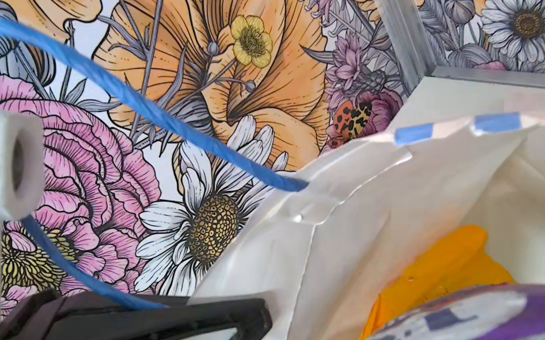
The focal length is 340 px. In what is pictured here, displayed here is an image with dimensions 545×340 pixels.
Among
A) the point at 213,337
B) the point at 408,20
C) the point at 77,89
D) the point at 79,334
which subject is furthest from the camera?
the point at 408,20

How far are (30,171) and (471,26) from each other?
0.595 m

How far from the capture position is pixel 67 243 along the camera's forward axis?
44.6 cm

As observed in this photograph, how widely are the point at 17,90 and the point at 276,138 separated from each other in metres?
0.304

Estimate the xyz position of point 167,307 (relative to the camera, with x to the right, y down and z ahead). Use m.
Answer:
(-0.042, 0.053, 0.138)

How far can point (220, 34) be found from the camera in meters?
0.481

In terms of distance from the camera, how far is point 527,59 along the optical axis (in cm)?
49.3

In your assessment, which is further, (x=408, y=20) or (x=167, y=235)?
(x=408, y=20)

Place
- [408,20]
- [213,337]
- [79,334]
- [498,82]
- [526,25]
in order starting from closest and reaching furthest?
[79,334] < [213,337] < [526,25] < [498,82] < [408,20]

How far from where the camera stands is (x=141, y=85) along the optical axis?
17.65 inches

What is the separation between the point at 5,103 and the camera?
1.294 ft

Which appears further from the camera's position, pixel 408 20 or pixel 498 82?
pixel 408 20

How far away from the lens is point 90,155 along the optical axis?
43.9cm

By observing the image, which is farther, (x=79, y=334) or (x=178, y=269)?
(x=178, y=269)

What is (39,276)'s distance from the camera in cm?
43.7

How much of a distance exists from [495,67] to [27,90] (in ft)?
2.062

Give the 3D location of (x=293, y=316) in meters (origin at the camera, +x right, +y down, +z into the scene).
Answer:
(0.010, 0.067, 0.156)

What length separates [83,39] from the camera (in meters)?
0.415

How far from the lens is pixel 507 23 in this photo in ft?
1.579

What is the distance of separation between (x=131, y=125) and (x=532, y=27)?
21.08 inches

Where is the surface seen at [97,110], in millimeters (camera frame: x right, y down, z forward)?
(-194, -56, 433)

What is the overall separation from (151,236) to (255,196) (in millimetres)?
164

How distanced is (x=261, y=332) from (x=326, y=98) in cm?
48.2
